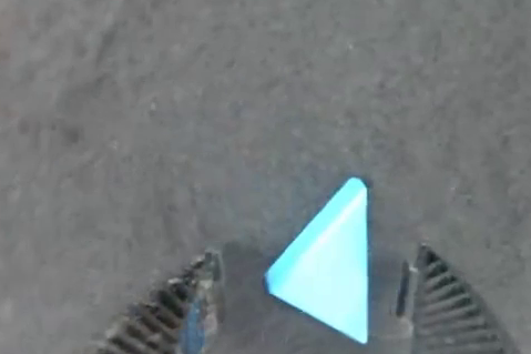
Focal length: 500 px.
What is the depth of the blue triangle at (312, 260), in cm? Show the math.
Physical size ≈ 2.5 cm
Edge pixels: (276, 260), (367, 260)
Size in pixels = 367 - 276 = 91 px
Distance from the camera = focal length * physical size / size in pixels = 500 * 2.5 / 91 = 13.7 cm
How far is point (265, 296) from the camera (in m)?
0.140
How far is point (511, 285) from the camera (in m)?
0.160
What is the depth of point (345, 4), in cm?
11.1
